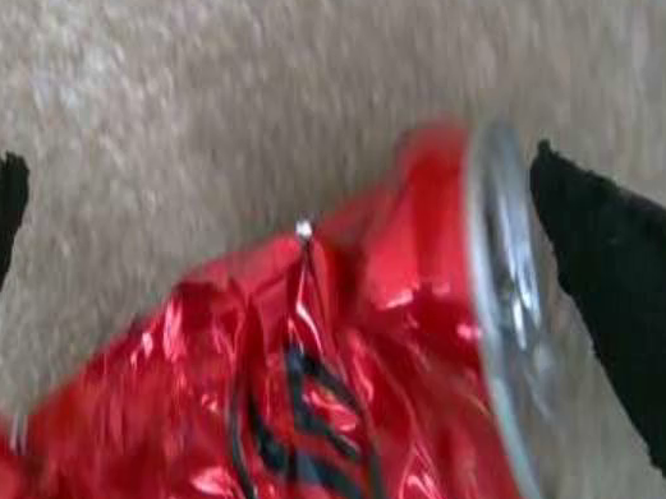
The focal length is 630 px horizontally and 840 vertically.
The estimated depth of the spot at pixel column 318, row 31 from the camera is 156 mm.
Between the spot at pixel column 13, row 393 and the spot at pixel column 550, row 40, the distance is 148 mm.
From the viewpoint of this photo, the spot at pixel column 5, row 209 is 109 mm away.
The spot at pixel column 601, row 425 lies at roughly 135 mm from the camera.
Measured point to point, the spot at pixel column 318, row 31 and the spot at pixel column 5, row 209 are 83 mm apart.
